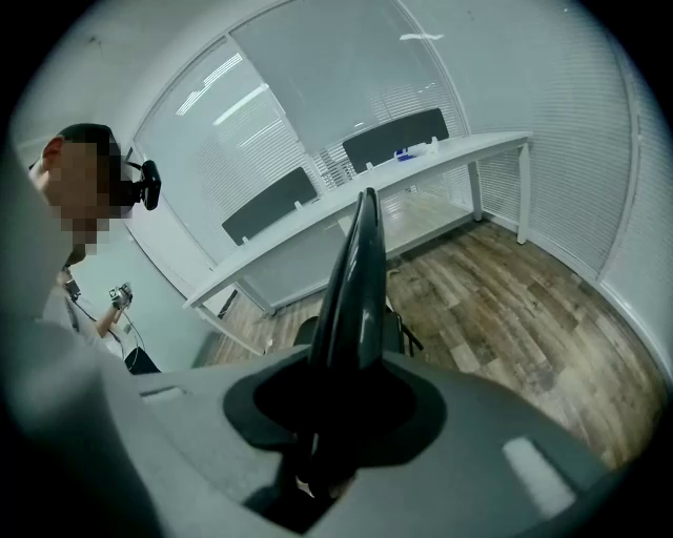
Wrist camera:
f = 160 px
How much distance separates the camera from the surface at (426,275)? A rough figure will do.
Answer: Its depth is about 41 in.
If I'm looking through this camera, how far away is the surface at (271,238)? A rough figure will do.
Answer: It's about 28 in away.
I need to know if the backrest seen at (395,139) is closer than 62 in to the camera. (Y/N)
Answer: Y.
